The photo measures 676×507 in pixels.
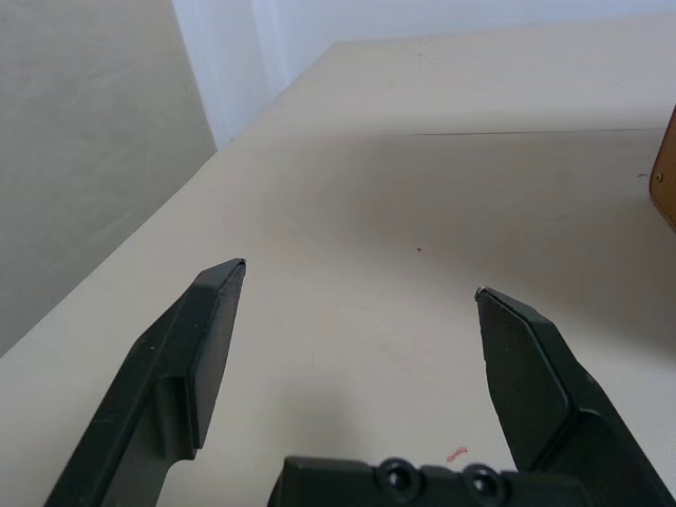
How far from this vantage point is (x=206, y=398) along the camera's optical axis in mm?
77

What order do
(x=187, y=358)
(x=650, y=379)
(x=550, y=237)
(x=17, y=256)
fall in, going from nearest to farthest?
(x=187, y=358) → (x=650, y=379) → (x=550, y=237) → (x=17, y=256)

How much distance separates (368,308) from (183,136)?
23.26 inches

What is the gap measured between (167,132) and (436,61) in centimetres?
41.9

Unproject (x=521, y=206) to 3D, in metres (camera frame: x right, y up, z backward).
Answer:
(0.119, 0.031, -0.270)

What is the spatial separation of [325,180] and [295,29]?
0.528 m

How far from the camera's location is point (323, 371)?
0.187m

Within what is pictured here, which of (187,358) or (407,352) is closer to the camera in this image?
(187,358)

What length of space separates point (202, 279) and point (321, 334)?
126 millimetres

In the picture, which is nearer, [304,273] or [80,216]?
[304,273]

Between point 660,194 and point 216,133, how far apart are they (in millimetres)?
686

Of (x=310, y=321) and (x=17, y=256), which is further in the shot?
(x=17, y=256)

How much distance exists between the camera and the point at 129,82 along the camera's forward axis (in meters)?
0.581

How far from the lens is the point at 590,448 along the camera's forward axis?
6.8 centimetres

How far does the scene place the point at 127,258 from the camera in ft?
0.948

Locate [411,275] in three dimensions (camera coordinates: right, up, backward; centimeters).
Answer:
(4.1, -1.1, -23.2)

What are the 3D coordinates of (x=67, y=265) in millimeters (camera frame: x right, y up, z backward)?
(-340, -14, -519)

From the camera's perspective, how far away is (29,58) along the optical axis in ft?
1.486

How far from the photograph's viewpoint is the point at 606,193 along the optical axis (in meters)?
0.268

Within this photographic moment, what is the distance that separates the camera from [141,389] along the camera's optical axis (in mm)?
64

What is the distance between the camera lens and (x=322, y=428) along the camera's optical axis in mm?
164

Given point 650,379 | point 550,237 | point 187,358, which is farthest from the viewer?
point 550,237
